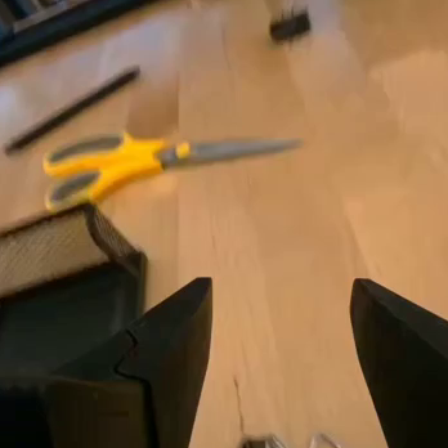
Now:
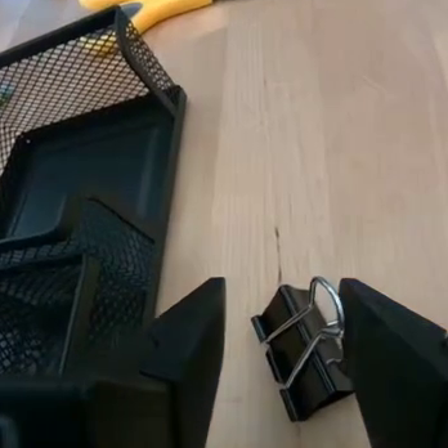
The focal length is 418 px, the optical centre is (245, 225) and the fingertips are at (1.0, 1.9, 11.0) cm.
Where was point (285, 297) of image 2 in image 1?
[248, 447]
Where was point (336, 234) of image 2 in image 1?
[285, 381]
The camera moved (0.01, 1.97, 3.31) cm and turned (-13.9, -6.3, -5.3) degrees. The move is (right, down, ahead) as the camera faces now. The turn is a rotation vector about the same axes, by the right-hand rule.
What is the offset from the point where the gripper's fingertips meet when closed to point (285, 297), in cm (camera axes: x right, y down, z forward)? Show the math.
Match in image 1: (248, 447)
Lens distortion: small
Corrected for the turn = (248, 447) rotated by (13.9, 6.3, 5.3) degrees = (278, 332)
Shift in y = 332 − 297 = 35 px
Pixels from centre = 332 − 225 = 107 px
Depth = (focal length × move down − pixels from centre × move ahead) ÷ shift = (418 × 1.97 − 107 × 3.31) ÷ 35 = (823.46 − 354.17) ÷ 35 = 469.29 ÷ 35 = 13.4 cm
Right of the camera = (x − centre x) × depth ÷ focal length = (285 − 245) × 13.4 ÷ 418 = 1.3 cm
Down from the camera = (y − centre y) × depth ÷ focal length = (297 − 225) × 13.4 ÷ 418 = 2.3 cm
From the fingertips = (right, down, depth) − fingertips = (1.3, 2.3, 13.4) − (1.0, 1.9, 11.0) = (0.3, 0.4, 2.4) cm
Between the fingers? no
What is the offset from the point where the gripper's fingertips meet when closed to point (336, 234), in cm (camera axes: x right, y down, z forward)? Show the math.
Match in image 1: (285, 381)
Lens distortion: small
Corrected for the turn = (285, 381) rotated by (13.9, 6.3, 5.3) degrees = (319, 279)
Shift in y = 279 − 234 = 45 px
Pixels from centre = 279 − 225 = 54 px
Depth = (focal length × move down − pixels from centre × move ahead) ÷ shift = (418 × 1.97 − 54 × 3.31) ÷ 45 = (823.46 − 178.74) ÷ 45 = 644.72 ÷ 45 = 14.3 cm
Right of the camera = (x − centre x) × depth ÷ focal length = (336 − 245) × 14.3 ÷ 418 = 3.1 cm
Down from the camera = (y − centre y) × depth ÷ focal length = (234 − 225) × 14.3 ÷ 418 = 0.3 cm
From the fingertips = (right, down, depth) − fingertips = (3.1, 0.3, 14.3) − (1.0, 1.9, 11.0) = (2.1, -1.6, 3.3) cm
Between the fingers? no
